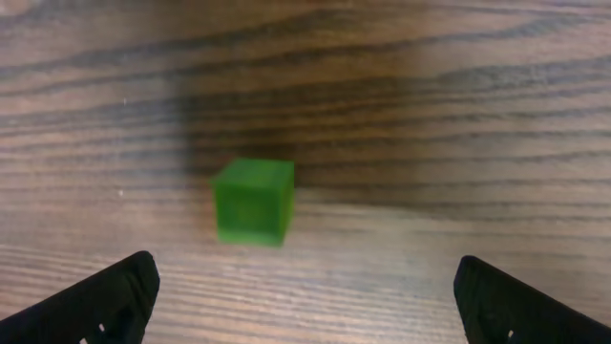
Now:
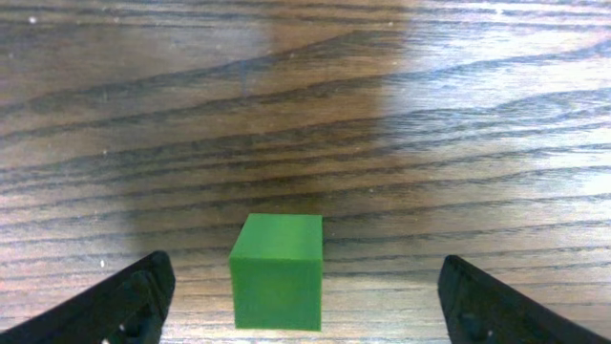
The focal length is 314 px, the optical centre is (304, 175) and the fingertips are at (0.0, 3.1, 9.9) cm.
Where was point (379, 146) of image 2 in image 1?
[340, 106]
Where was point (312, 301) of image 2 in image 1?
[276, 220]
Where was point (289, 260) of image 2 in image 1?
[258, 188]
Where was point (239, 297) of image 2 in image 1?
[220, 213]
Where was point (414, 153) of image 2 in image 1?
[368, 113]
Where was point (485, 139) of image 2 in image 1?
[428, 104]
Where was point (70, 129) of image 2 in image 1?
[99, 82]
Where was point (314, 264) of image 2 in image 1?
[278, 192]
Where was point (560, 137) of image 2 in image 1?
[493, 105]
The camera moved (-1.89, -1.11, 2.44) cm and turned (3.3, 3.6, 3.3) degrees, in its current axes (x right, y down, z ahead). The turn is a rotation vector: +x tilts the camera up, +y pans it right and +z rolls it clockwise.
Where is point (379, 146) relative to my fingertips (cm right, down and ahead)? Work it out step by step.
Same point in image 1: (340, 106)
Lens distortion: small
Corrected for the turn = (340, 106) rotated by (-3.3, -3.6, -3.3) degrees = (316, 124)
Parallax in x = 316 - 379 = -63 px
Pixels from centre = 316 - 304 = 12 px
Depth = (focal length * move right - pixels from centre * move ahead) / parallax = (314 * (-1.89) - 12 * 2.44) / (-63) = (-593.46 - 29.28) / (-63) = -622.74 / (-63) = 9.9 cm
Right of the camera = (x - centre x) * depth / focal length = (379 - 304) * 9.9 / 314 = 2.4 cm
Down from the camera = (y - centre y) * depth / focal length = (146 - 175) * 9.9 / 314 = -0.9 cm
From the fingertips = (right, down, depth) - fingertips = (2.4, -0.9, 9.9) - (0.0, 3.1, 9.9) = (2.4, -4.0, 0.0) cm
Would closing now pinch that exact spot? no
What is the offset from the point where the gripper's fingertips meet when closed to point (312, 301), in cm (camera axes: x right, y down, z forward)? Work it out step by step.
Same point in image 1: (276, 220)
Lens distortion: small
Corrected for the turn = (276, 220) rotated by (-3.3, -3.6, -3.3) degrees = (259, 241)
Parallax in y = 241 - 301 = -60 px
Pixels from centre = 241 - 175 = 66 px
Depth = (focal length * move down - pixels from centre * move ahead) / parallax = (314 * (-1.11) - 66 * 2.44) / (-60) = (-348.54 - 161.04) / (-60) = -509.58 / (-60) = 8.5 cm
Right of the camera = (x - centre x) * depth / focal length = (312 - 304) * 8.5 / 314 = 0.2 cm
Down from the camera = (y - centre y) * depth / focal length = (301 - 175) * 8.5 / 314 = 3.4 cm
From the fingertips = (right, down, depth) - fingertips = (0.2, 3.4, 8.5) - (0.0, 3.1, 9.9) = (0.2, 0.3, -1.4) cm
Would closing now pinch that exact spot? yes
